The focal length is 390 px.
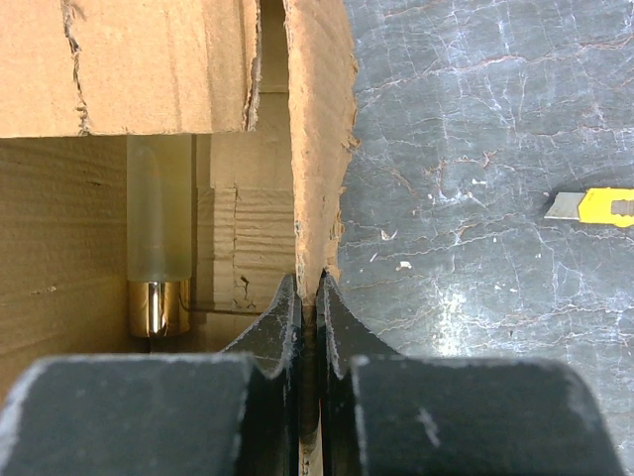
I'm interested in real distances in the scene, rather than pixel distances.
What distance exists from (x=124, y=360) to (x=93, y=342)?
243 mm

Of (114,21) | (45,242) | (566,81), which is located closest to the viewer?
(114,21)

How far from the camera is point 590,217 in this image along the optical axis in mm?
249

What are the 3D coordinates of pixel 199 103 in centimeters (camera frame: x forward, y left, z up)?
(13.4, 4.0, 4.7)

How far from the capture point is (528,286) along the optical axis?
263 millimetres

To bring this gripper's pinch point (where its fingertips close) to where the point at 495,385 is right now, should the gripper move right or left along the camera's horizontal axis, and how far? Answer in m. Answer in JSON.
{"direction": "right", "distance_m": 0.018}

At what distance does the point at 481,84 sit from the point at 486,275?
0.132 m

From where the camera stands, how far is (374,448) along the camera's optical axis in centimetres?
3.0

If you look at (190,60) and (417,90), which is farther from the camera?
(417,90)

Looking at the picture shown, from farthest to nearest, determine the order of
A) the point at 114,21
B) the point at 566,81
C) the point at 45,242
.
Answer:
the point at 566,81 > the point at 45,242 > the point at 114,21

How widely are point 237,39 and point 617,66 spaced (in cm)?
26.0

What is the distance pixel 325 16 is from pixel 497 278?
21.2 centimetres

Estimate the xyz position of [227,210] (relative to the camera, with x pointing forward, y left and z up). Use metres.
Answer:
(0.282, 0.064, 0.020)

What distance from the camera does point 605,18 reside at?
25.2 cm

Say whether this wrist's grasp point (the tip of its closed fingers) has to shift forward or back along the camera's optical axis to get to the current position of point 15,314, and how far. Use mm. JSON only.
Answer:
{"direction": "forward", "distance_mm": 39}

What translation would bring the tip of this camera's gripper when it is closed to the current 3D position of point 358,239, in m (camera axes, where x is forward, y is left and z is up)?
(0.134, -0.034, 0.018)

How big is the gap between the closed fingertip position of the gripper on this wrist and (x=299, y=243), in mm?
38

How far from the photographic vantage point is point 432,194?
0.274 m

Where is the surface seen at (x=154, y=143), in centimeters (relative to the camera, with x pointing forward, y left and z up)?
(27.1, 11.3, 6.7)

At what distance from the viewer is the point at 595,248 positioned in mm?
255

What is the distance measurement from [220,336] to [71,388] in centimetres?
26.8

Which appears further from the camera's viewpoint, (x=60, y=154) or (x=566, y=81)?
(x=566, y=81)

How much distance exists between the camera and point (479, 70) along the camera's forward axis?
0.266 metres

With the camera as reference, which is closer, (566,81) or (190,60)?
(190,60)

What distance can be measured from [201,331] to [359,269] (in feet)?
0.417

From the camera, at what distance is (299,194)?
114 millimetres

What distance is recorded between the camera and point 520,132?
262mm
